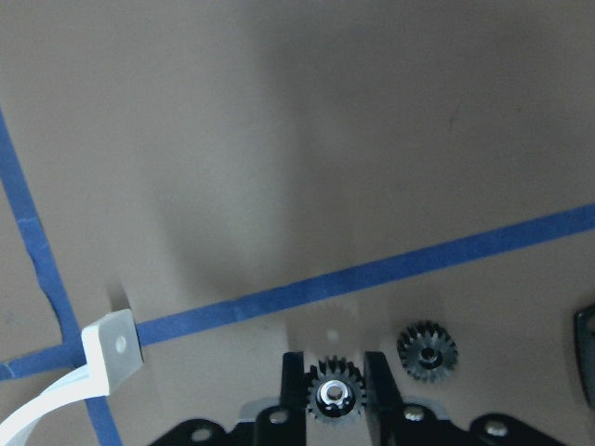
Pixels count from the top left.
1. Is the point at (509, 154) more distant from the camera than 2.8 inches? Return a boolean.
true
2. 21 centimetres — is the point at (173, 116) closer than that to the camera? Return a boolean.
true
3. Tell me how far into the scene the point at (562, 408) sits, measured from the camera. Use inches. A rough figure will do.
7 inches
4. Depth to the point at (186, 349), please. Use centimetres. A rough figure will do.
18 centimetres
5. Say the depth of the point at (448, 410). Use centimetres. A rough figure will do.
18 centimetres
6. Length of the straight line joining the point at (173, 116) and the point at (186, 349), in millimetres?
95 millimetres
